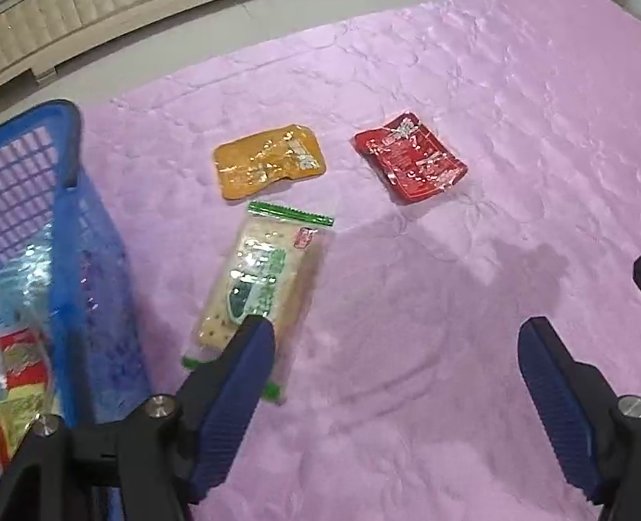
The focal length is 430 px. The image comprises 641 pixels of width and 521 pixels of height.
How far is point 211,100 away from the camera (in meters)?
0.393

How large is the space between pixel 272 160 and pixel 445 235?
14.9 centimetres

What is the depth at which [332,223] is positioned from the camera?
30.4 centimetres

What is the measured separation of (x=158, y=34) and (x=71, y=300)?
1.464 m

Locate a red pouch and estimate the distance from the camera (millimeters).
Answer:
(411, 166), 318 millimeters

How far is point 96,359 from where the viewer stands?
171 mm

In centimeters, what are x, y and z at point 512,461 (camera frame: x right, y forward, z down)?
(10.5, 21.1, 12.2)

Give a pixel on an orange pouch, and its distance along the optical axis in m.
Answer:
(268, 160), 0.338 m

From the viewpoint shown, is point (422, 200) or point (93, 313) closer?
point (93, 313)

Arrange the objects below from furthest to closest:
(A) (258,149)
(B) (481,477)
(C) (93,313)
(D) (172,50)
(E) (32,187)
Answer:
(D) (172,50), (A) (258,149), (E) (32,187), (B) (481,477), (C) (93,313)

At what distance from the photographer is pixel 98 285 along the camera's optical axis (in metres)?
0.207

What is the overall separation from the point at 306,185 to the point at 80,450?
0.275m

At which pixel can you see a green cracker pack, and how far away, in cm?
[259, 277], 27.6 cm

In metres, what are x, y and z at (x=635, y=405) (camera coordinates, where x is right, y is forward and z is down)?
(0.060, 0.065, 0.032)

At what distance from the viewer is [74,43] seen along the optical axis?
1191mm

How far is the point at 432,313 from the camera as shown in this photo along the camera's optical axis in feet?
0.866

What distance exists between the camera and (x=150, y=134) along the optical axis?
37.8 centimetres

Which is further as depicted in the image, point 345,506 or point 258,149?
point 258,149

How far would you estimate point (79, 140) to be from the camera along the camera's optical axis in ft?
0.669

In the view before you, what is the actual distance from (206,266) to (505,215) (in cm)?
22.3
